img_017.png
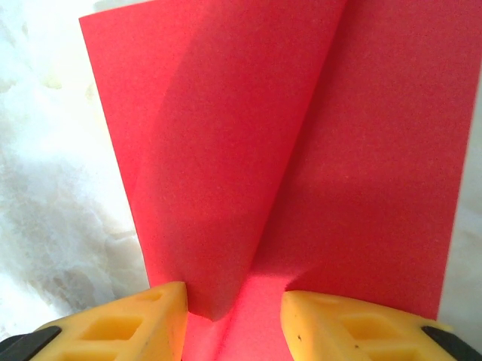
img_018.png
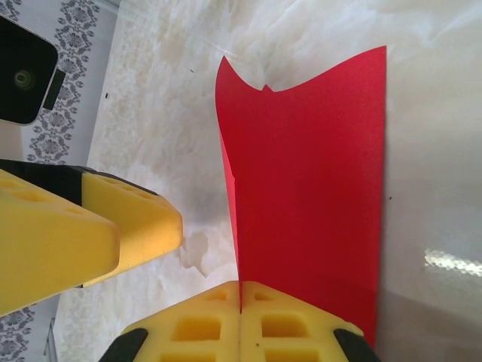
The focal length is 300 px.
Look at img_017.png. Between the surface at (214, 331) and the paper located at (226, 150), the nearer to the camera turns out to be the paper located at (226, 150).
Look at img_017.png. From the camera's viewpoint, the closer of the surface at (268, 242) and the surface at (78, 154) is the surface at (268, 242).
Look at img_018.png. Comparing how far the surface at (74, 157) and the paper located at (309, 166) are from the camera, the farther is the surface at (74, 157).
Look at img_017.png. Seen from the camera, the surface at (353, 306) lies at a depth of 7 centimeters.
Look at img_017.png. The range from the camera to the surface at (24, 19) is 9 centimeters.
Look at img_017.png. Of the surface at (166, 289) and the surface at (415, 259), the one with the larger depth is the surface at (166, 289).
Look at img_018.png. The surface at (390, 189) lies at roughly 10 centimeters from the camera.
